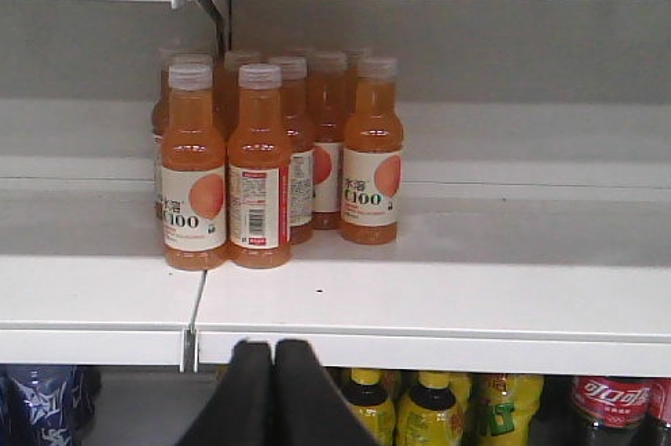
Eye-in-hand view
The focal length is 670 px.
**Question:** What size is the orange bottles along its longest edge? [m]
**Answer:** 0.200 m

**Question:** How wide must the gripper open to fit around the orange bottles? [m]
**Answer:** 0.057 m

